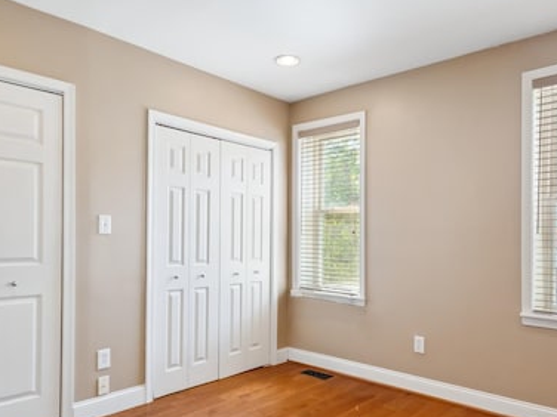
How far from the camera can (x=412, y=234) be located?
11.2ft

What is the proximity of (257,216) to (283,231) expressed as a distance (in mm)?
365

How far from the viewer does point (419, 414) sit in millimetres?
2895

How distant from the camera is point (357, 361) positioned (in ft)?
12.1

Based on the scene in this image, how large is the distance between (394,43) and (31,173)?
249 cm

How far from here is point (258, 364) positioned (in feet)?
13.1

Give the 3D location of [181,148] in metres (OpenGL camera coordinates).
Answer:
(-0.75, 0.46, -3.48)

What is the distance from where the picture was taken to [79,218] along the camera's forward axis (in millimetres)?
2892

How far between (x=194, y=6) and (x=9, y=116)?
1.25m

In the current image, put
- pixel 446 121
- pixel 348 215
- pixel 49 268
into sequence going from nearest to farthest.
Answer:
pixel 49 268 → pixel 446 121 → pixel 348 215

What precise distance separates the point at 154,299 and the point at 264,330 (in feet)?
4.03

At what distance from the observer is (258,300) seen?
159 inches

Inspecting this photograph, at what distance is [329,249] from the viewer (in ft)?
13.2

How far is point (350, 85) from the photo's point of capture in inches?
153

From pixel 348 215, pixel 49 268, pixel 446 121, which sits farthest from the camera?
pixel 348 215

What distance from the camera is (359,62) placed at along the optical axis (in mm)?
3408

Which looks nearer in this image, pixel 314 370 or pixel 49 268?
pixel 49 268

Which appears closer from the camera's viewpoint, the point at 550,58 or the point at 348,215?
the point at 550,58

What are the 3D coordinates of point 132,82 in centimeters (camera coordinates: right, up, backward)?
(-102, 89, -320)

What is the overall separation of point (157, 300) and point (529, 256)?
8.59 feet

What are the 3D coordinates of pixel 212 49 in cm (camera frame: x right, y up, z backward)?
(-46, 114, -324)

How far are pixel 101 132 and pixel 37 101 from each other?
402 millimetres

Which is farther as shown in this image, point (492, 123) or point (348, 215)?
point (348, 215)
